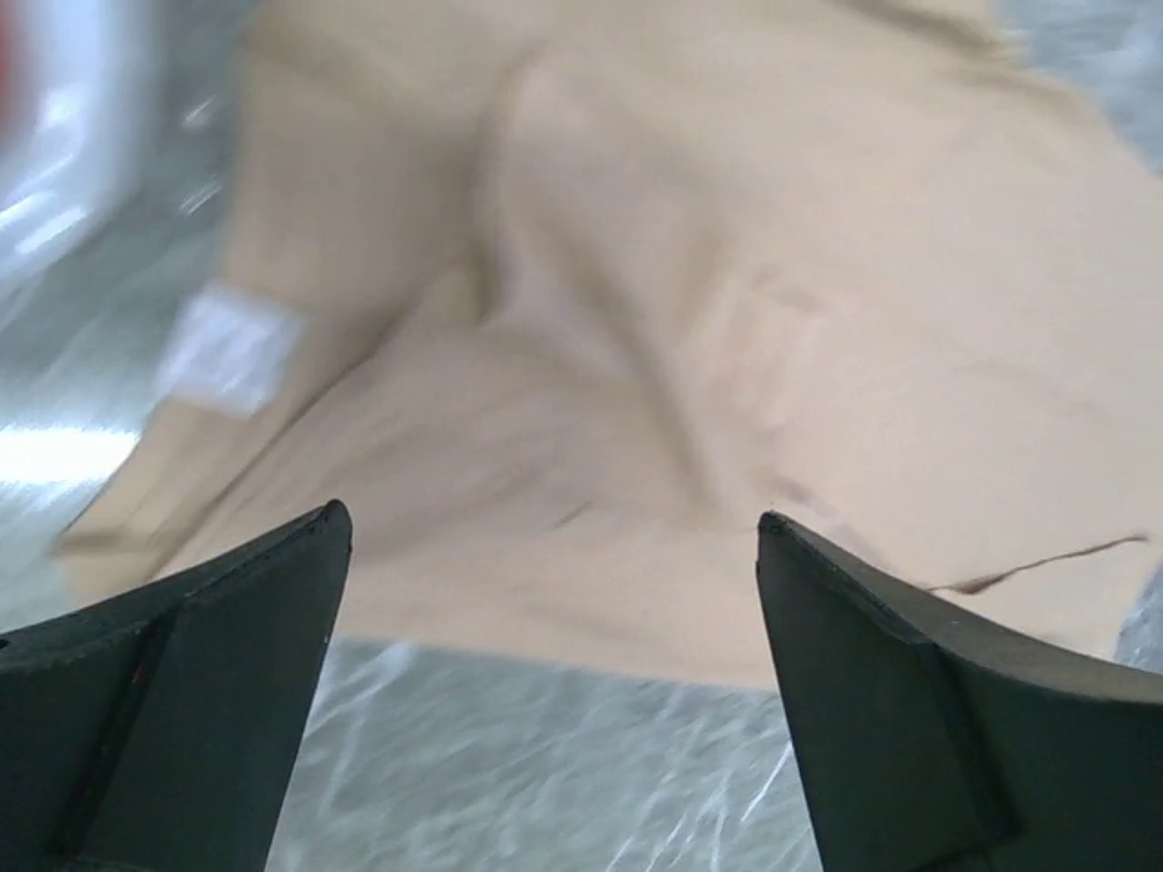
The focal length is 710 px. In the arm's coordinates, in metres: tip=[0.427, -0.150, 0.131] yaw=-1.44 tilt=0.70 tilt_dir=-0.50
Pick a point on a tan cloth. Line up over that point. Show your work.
Tan cloth: pixel (700, 264)
Spot straight below the gripper: (416, 391)
Error right in the picture: about 0.115 m
Error up in the picture: about 0.040 m
Picture right, in the arm's axes = (cos(yaw), sin(yaw)) = (cos(-1.44), sin(-1.44)) = (0.130, -0.991)
Picture up, in the arm's axes = (-sin(yaw), cos(yaw)) = (0.991, 0.130)
Move = error right * picture right + error up * picture up = 0.115 * (0.130, -0.991) + 0.040 * (0.991, 0.130) = (0.055, -0.109) m
Goal = tip + move = (0.427, -0.150) + (0.055, -0.109) = (0.482, -0.259) m
Distance to move = sqrt(0.055^2 + (-0.109)^2) = 0.122 m
Lined up to begin with (within 0.02 m)? 0.122 >= 0.02, so no
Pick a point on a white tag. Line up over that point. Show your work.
White tag: pixel (231, 340)
Spot straight below the gripper: (416, 391)
Error right in the picture: about -0.056 m
Error up in the picture: about 0.024 m
Picture right, in the arm's axes = (cos(yaw), sin(yaw)) = (cos(-1.44), sin(-1.44)) = (0.130, -0.991)
Picture up, in the arm's axes = (-sin(yaw), cos(yaw)) = (0.991, 0.130)
Move = error right * picture right + error up * picture up = -0.056 * (0.130, -0.991) + 0.024 * (0.991, 0.130) = (0.017, 0.059) m
Goal = tip + move = (0.427, -0.150) + (0.017, 0.059) = (0.444, -0.091) m
Distance to move = sqrt(0.017^2 + 0.059^2) = 0.061 m
Lined up to begin with (within 0.02 m)? 0.061 >= 0.02, so no
